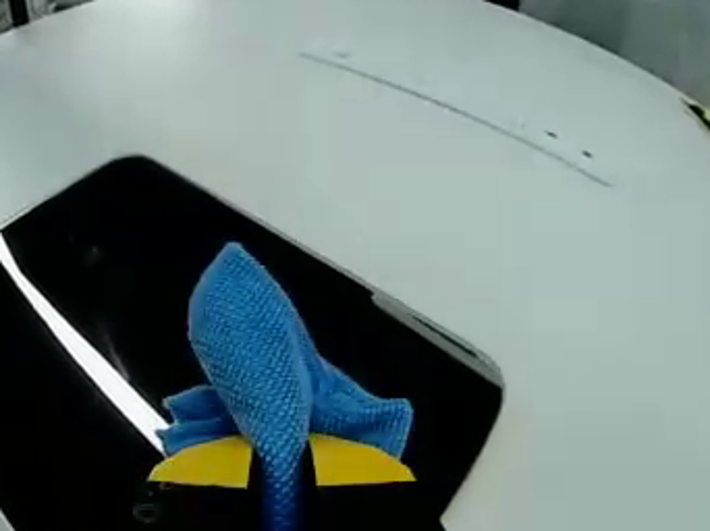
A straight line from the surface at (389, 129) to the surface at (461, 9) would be 20.5 inches long.
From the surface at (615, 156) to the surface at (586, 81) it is 8.4 inches.
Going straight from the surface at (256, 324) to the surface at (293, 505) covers 2.0 inches.
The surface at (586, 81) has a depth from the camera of 18.8 inches.
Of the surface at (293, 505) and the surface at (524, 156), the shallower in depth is the surface at (293, 505).
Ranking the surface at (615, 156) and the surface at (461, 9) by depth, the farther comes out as the surface at (461, 9).
